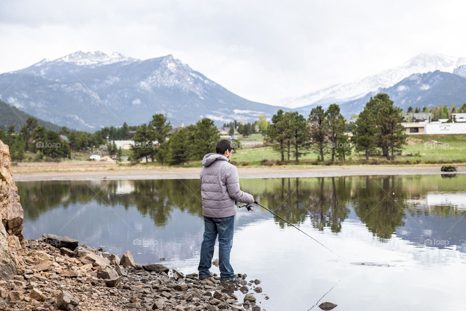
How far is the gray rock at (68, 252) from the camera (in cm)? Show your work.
Opposite edges: (59, 249), (75, 254)
Real size: about 30.6 cm
Apparent size = sqrt((75 - 59)^2 + (254 - 249)^2) = 17 px
Focal length: about 450 px
Distance = focal length * real size / apparent size = 450 * 30.6 / 17 = 810.0 cm
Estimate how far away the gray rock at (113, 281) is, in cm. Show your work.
Opposite edges: (104, 282), (122, 278)
Real size: about 25.8 cm
Apparent size = sqrt((122 - 104)^2 + (282 - 278)^2) = 18 px
Distance = focal length * real size / apparent size = 450 * 25.8 / 18 = 645.0 cm
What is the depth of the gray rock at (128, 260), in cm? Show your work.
Opposite edges: (127, 250), (127, 266)
Real size: about 28.1 cm
Apparent size = 266 - 250 = 16 px
Distance = focal length * real size / apparent size = 450 * 28.1 / 16 = 790.3 cm
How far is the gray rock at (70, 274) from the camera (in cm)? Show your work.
Opposite edges: (60, 274), (78, 274)
Real size: about 26.2 cm
Apparent size = 78 - 60 = 18 px
Distance = focal length * real size / apparent size = 450 * 26.2 / 18 = 655.0 cm
